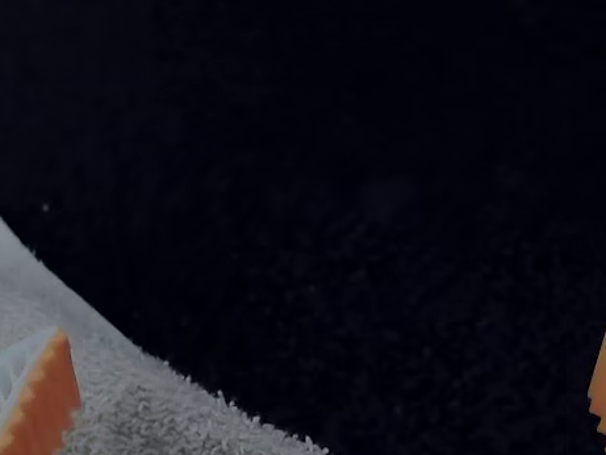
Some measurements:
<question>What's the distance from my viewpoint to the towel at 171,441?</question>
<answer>150 millimeters</answer>
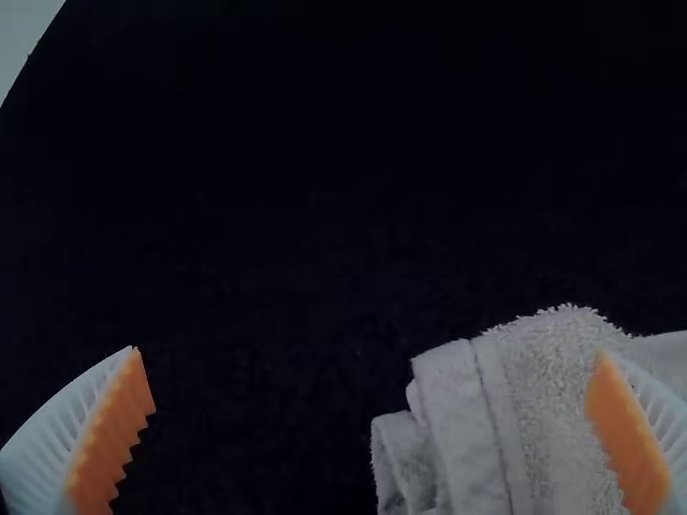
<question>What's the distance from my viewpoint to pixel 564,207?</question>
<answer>227 millimeters</answer>
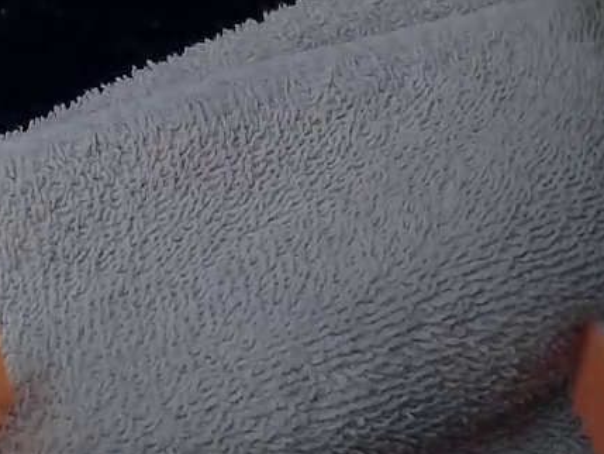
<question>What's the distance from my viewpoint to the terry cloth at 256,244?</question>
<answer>135 millimeters</answer>
